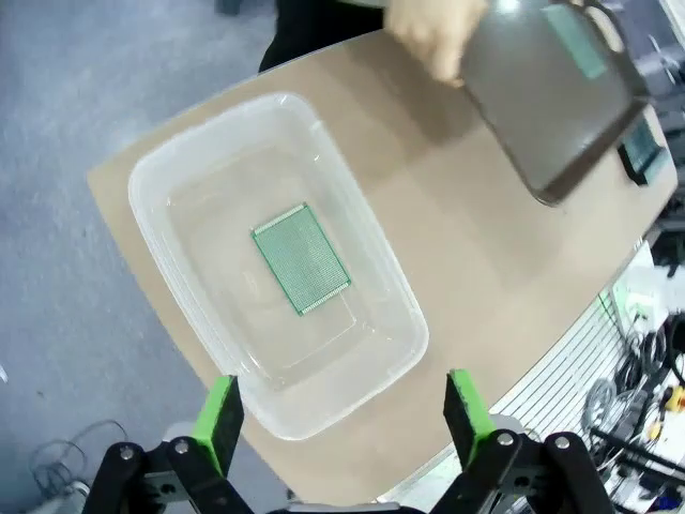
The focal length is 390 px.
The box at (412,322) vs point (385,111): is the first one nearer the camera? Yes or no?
Yes

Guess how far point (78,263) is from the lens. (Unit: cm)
113.4 cm

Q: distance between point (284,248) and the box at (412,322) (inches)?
7.0 in

